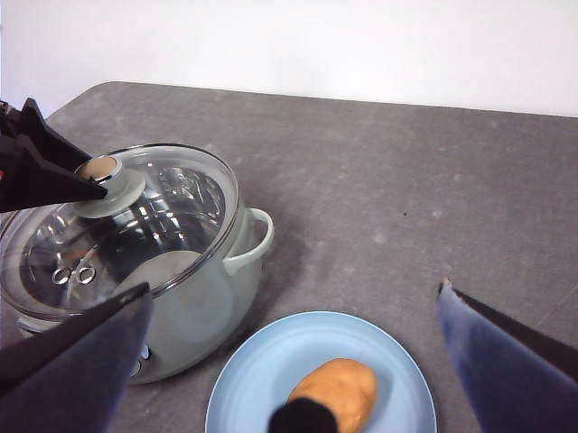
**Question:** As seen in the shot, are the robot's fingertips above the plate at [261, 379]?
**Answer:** yes

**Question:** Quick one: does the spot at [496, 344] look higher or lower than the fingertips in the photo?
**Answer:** lower

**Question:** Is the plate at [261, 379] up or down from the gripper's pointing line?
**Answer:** down

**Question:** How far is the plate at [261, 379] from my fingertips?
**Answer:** about 306 mm

